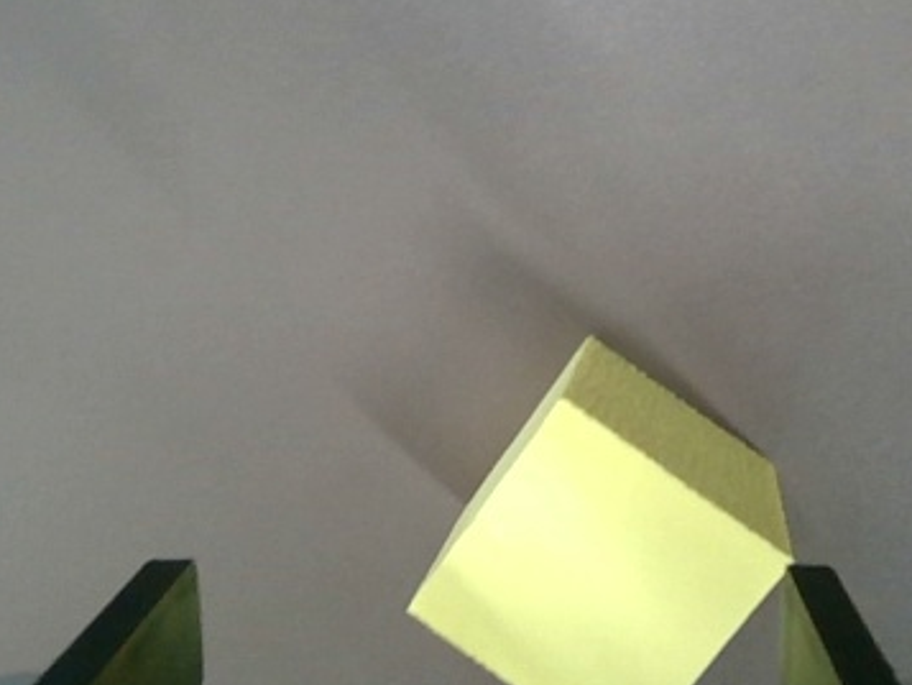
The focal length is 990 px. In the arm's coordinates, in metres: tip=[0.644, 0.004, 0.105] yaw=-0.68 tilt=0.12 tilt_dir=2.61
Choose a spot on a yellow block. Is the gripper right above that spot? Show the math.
Yellow block: at (609, 581)
Where the gripper would land: (533, 508)
Error right in the picture ≈ 0.015 m
Error up in the picture ≈ -0.016 m
Picture right, in the arm's axes = (cos(yaw), sin(yaw)) = (cos(-0.68), sin(-0.68)) = (0.778, -0.629)
Picture up, in the arm's axes = (-sin(yaw), cos(yaw)) = (0.629, 0.778)
Move = error right * picture right + error up * picture up = 0.015 * (0.778, -0.629) + (-0.016) * (0.629, 0.778) = (0.002, -0.022) m
New position = tip + move = (0.644, 0.004) + (0.002, -0.022) = (0.646, -0.018) m
Distance to move = sqrt(0.002^2 + (-0.022)^2) = 0.022 m
Lined up (within 0.02 m)? 0.022 >= 0.02, so no
